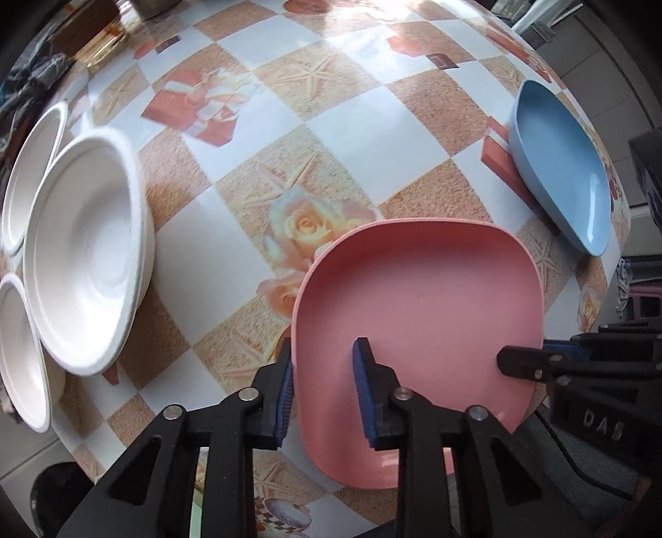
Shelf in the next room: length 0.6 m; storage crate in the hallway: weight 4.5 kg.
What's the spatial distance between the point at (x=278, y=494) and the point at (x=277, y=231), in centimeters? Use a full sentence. The distance separating the point at (x=278, y=494) and the point at (x=277, y=231) is roughly 18.0 cm.
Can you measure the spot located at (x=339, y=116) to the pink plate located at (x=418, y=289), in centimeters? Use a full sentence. A string stretched from the spot located at (x=339, y=116) to the pink plate located at (x=418, y=289) would measure 11.7 cm.
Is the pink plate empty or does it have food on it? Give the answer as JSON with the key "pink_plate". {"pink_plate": "empty"}
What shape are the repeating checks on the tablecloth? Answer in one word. Square
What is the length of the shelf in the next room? 0.6 m
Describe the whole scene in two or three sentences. A table is covered with a checked tablecloth printed with roses and starfish. A pink plate sits near the dark gripper fingers, with a blue dish on the right and white bowls on the left. Parts of a tiled floor can be seen beyond the table.
